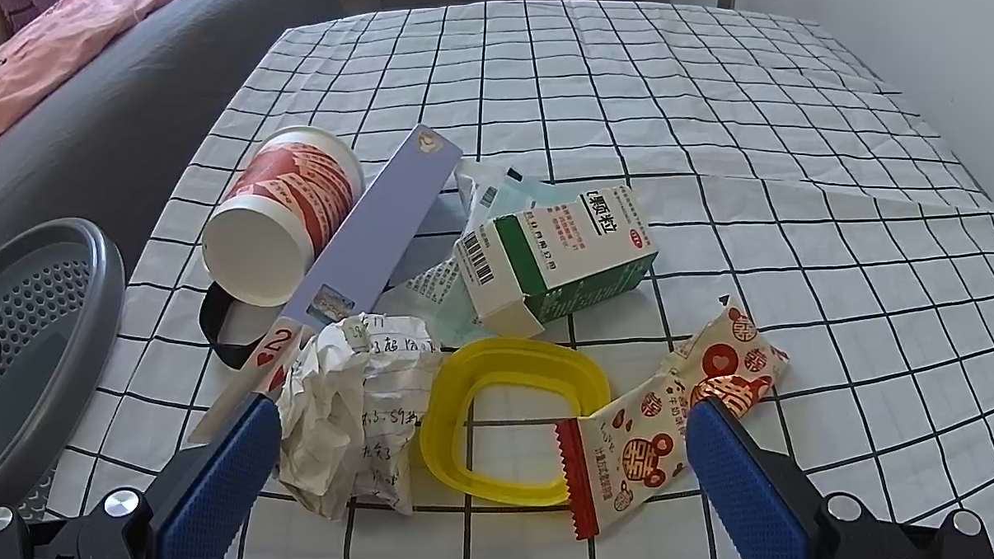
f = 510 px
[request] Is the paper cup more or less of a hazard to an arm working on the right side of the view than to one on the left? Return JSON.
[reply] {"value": "less"}
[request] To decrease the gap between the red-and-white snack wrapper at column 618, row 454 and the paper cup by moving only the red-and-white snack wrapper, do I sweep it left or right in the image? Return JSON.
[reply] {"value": "left"}
